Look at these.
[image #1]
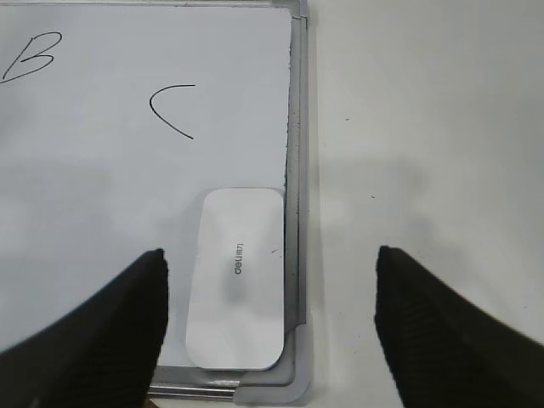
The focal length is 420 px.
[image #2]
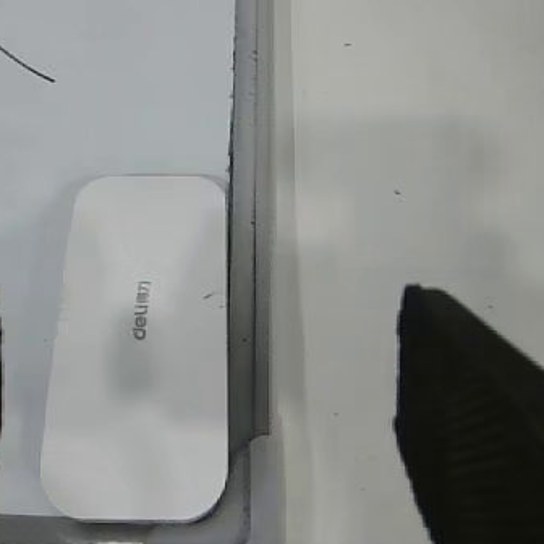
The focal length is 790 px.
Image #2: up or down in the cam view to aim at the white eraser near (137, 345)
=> Down, in the image.
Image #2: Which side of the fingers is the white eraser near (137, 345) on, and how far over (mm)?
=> Approximately 17 mm left.
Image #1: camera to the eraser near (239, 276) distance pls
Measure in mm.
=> Estimated at 273 mm.
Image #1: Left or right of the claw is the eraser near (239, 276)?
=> Hmm, left.
